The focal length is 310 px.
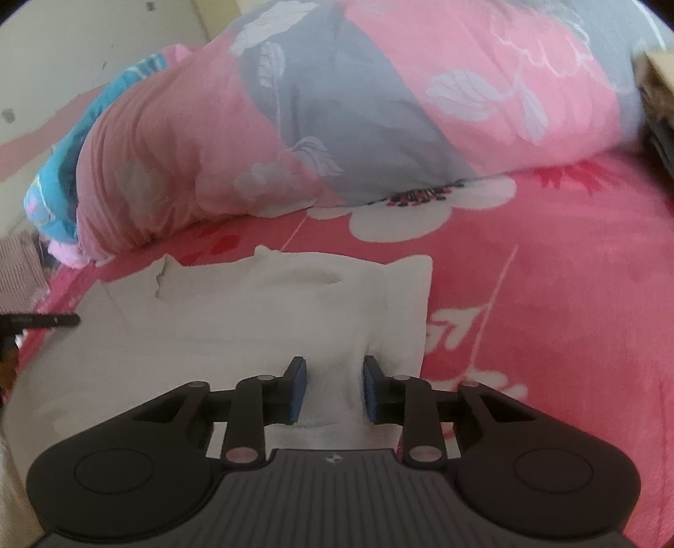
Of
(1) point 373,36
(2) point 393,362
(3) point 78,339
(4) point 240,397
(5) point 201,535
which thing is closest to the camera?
(5) point 201,535

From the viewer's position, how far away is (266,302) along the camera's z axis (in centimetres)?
21.3

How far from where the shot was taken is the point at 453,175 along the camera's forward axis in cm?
29.3

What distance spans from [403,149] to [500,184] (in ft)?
0.370

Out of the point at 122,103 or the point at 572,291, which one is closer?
the point at 572,291

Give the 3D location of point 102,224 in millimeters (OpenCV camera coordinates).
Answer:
(-427, -115, 457)

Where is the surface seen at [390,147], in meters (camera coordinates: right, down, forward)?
(0.052, -0.131, 0.272)

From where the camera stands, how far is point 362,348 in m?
0.151

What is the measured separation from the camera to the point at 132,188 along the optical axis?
384mm

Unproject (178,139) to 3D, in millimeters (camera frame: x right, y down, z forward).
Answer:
(-186, -176, 314)

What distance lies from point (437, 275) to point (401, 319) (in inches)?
2.60

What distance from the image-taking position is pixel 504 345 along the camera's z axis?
157mm

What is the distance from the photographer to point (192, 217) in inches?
17.45

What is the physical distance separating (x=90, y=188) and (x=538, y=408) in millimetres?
614

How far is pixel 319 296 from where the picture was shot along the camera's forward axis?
197mm

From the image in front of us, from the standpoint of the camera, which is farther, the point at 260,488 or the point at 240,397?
the point at 240,397

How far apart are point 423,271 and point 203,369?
0.499 feet

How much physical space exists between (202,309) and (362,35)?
0.950 feet

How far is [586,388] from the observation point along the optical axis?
0.389 feet

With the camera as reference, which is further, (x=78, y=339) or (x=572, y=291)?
(x=78, y=339)

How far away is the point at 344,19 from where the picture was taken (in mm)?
237

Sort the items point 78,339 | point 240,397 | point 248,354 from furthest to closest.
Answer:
point 78,339, point 248,354, point 240,397

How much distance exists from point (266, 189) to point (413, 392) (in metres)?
0.317
